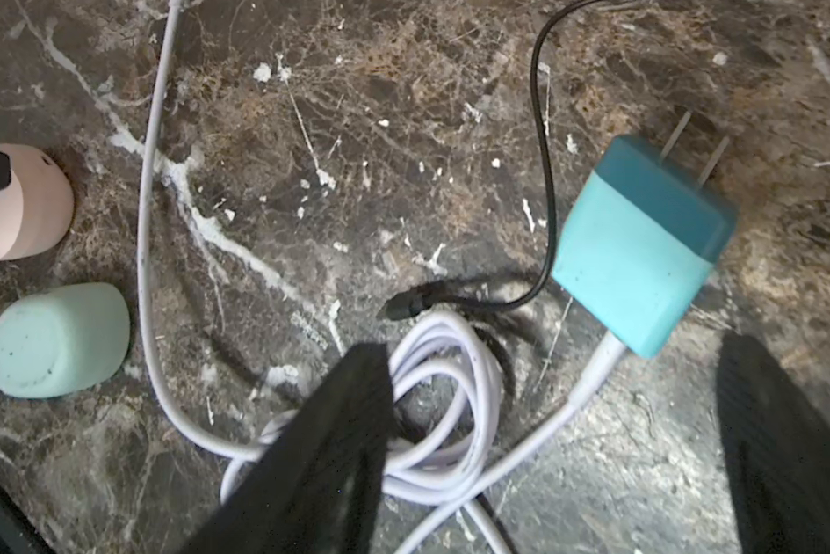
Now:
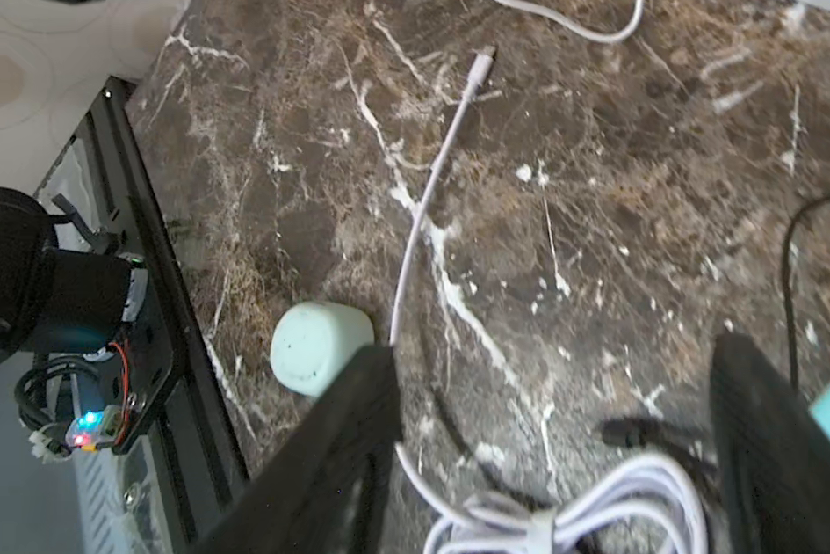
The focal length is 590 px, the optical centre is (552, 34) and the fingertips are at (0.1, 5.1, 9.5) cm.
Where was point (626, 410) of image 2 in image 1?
[412, 279]
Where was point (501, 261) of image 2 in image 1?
[256, 176]
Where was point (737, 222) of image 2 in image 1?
[490, 58]
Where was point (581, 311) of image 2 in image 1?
[351, 199]
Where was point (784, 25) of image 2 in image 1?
out of view
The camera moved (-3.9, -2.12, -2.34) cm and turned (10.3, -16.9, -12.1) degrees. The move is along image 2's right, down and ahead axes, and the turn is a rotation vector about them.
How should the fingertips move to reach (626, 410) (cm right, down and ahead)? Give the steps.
Same point in image 1: (412, 279)
Lens distortion: small
Without the rotation = (412, 279) rotated by (-10.3, 16.9, 12.1) degrees = (521, 382)
Parallax in x = 521 - 626 = -105 px
Pixels from centre = 521 - 552 = -31 px
Depth = (focal length · move right - pixels from centre · move ahead) / parallax = (590 · (-3.9) - (-31) · (-2.34)) / (-105) = (-2301 - 72.54) / (-105) = -2373.54 / (-105) = 22.6 cm
Right of the camera ≈ 2.8 cm
Down from the camera ≈ 13.4 cm
Offset = (right, down, depth) - fingertips = (2.8, 13.4, 22.6) - (0.1, 5.1, 9.5) = (2.7, 8.3, 13.1) cm
Between the fingers? no
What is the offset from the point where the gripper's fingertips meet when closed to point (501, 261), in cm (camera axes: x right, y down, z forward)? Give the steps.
Same point in image 1: (256, 176)
Lens distortion: small
Without the rotation = (256, 176) rotated by (-10.3, 16.9, 12.1) degrees = (409, 227)
Parallax in x = 409 - 501 = -92 px
Pixels from centre = 409 - 552 = -143 px
Depth = (focal length · move right - pixels from centre · move ahead) / parallax = (590 · (-3.9) - (-143) · (-2.34)) / (-92) = (-2301 - 334.62) / (-92) = -2635.62 / (-92) = 28.6 cm
Right of the camera ≈ -2.5 cm
Down from the camera ≈ 10.3 cm
Offset = (right, down, depth) - fingertips = (-2.5, 10.3, 28.6) - (0.1, 5.1, 9.5) = (-2.6, 5.2, 19.1) cm
Between the fingers? no
